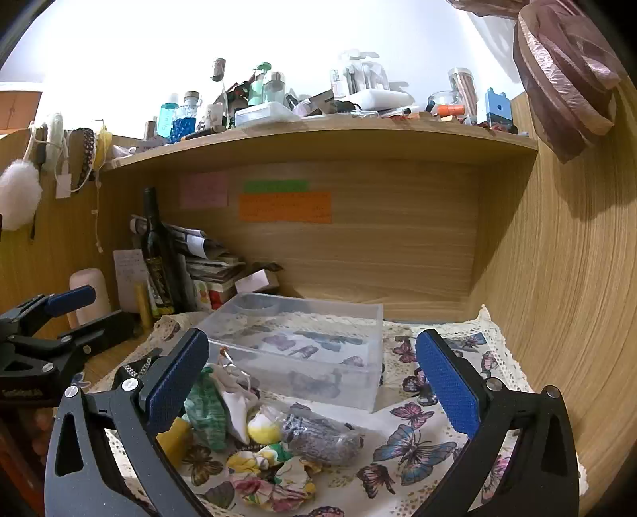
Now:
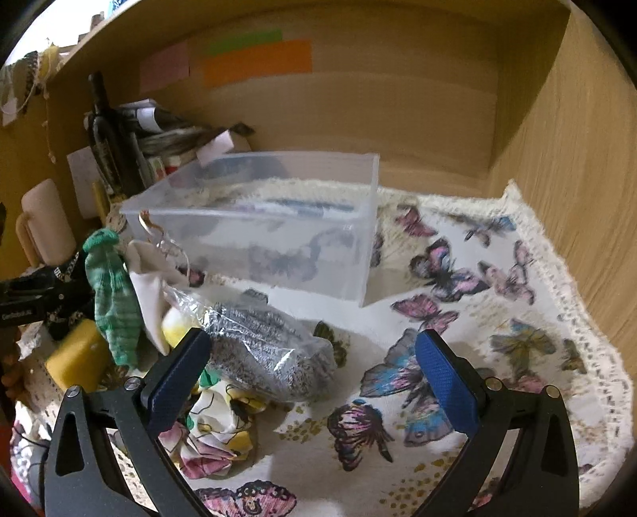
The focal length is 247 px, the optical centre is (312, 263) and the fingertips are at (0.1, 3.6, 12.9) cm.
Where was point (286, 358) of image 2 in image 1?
[339, 441]
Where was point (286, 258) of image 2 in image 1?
[318, 382]
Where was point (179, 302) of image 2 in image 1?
[265, 412]
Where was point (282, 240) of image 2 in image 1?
[313, 369]
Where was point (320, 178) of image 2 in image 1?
[335, 314]
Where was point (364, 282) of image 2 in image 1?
[373, 398]
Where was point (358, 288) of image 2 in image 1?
[369, 401]
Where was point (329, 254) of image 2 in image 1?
[347, 379]
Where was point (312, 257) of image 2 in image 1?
[336, 382]
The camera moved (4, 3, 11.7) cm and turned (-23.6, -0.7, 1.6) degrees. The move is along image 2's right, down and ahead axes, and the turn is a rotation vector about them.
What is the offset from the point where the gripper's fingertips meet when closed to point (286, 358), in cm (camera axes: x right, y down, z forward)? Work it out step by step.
In image 1: (339, 441)
Lens distortion: too large to triangulate
Estimated depth ≈ 10.6 cm
Right of the camera ≈ -1.2 cm
Down from the camera ≈ 4.3 cm
From the fingertips = (right, down, depth) - fingertips = (-1.2, 4.3, 10.6) - (0.1, 3.6, 12.9) = (-1.3, 0.7, -2.3) cm
Would the fingertips close on that exact spot? yes
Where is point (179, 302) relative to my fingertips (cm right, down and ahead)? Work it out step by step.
In image 1: (265, 412)
Lens distortion: noticeable, but triangulation still works here
With the camera's turn undone = (265, 412) rotated by (23.6, 0.7, -1.6) degrees = (277, 296)
Parallax in x = 277 - 179 = 98 px
Pixels from centre = 277 - 312 = -35 px
Depth = (focal length · move right - pixels from centre · move ahead) / parallax = (247 · 4 - (-35) · 11.7) / 98 = (988 - (-409.5)) / 98 = 1397.5 / 98 = 14.3 cm
Right of the camera ≈ -8.7 cm
Down from the camera ≈ 2.5 cm
From the fingertips = (right, down, depth) - fingertips = (-8.7, 2.5, 14.3) - (0.1, 3.6, 12.9) = (-8.8, -1.1, 1.4) cm
Would the fingertips close on that exact spot? no
